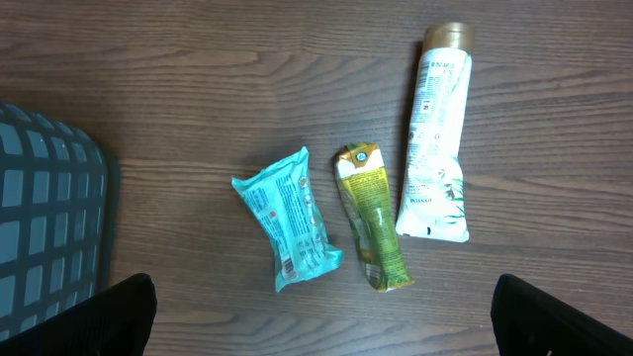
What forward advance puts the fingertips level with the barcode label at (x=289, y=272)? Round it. 18 cm
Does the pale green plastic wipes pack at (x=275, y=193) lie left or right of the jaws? Left
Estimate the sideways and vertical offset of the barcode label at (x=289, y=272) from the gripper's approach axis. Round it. Left 3 cm; down 15 cm
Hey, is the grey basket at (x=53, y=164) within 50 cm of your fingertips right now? Yes
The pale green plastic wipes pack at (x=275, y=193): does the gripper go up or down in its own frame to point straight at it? Down
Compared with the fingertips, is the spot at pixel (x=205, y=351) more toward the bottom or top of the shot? Bottom
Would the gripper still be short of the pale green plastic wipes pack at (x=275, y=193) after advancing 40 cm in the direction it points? No
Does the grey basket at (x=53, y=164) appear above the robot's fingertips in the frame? Yes
